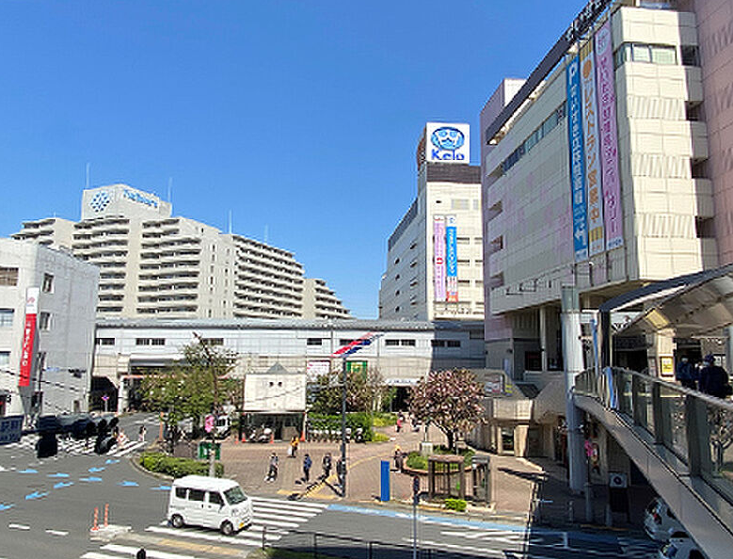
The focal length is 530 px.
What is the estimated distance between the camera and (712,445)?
5913mm

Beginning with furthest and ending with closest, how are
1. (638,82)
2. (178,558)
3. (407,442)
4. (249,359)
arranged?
(249,359)
(407,442)
(638,82)
(178,558)

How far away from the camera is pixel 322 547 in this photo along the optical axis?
17.6 meters

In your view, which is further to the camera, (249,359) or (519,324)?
(249,359)

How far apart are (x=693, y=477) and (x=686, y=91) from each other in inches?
1300

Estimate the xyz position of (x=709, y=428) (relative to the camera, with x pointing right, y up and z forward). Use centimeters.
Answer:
(385, -167, 591)

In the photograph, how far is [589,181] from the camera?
114ft

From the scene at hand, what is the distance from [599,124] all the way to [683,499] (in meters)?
32.0

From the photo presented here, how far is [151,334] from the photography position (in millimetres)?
62791

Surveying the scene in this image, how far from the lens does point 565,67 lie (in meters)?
38.0

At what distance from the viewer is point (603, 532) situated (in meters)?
20.4

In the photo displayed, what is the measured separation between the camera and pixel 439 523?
2169 centimetres

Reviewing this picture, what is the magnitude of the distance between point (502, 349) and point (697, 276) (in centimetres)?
4503

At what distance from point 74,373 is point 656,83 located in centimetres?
5180

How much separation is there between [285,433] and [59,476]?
16.0 metres

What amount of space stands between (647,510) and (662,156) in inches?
811

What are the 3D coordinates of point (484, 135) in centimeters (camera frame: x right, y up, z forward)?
(1287, 1579, 5764)

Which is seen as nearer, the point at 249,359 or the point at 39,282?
the point at 39,282

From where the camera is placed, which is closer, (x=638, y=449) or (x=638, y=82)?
(x=638, y=449)

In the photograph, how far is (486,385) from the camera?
115 feet

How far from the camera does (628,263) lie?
3103cm

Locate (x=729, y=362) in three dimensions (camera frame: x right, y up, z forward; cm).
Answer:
(1408, -323, 2043)

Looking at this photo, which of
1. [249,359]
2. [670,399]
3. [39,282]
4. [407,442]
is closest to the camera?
[670,399]
